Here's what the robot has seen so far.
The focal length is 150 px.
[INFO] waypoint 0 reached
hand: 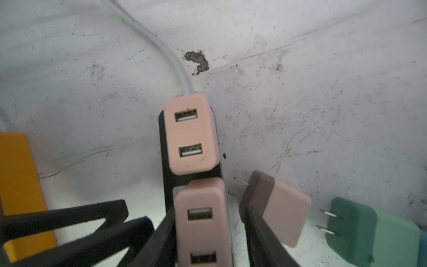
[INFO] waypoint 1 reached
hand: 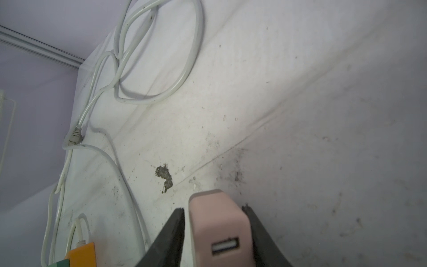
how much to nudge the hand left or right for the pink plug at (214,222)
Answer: right by 0.3 centimeters
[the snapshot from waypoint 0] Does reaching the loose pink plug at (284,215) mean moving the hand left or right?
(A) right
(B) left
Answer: (A) right
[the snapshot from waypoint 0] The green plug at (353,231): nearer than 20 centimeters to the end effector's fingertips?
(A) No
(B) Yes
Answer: (B) Yes
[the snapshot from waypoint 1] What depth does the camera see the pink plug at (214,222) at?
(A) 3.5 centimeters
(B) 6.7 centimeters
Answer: (B) 6.7 centimeters
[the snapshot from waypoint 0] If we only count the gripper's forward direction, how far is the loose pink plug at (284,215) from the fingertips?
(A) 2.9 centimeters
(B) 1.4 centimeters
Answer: (B) 1.4 centimeters
